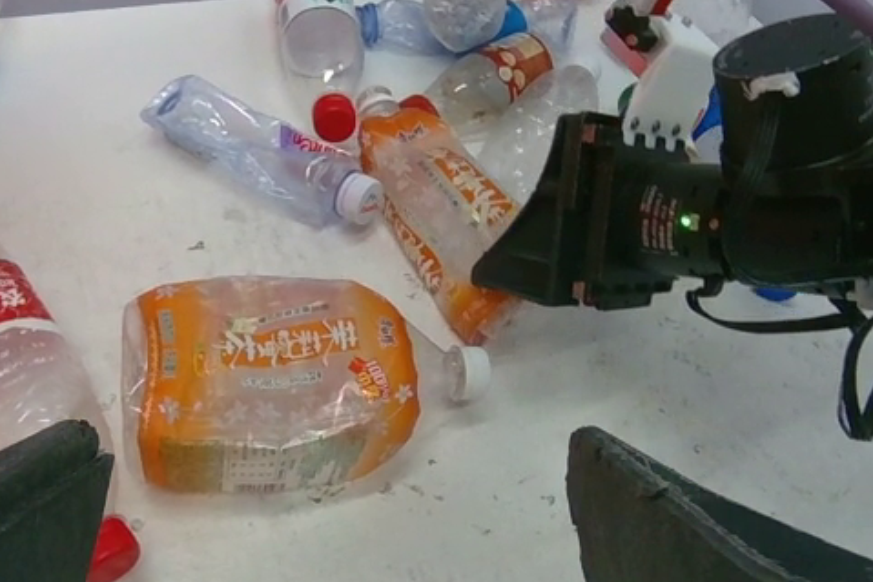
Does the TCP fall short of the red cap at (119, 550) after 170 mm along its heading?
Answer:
no
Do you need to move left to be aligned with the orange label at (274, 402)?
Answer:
yes
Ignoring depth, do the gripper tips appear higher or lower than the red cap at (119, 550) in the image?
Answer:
higher
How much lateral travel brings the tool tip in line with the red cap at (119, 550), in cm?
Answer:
10.6 cm left
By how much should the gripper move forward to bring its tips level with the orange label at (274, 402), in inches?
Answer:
5.8 in
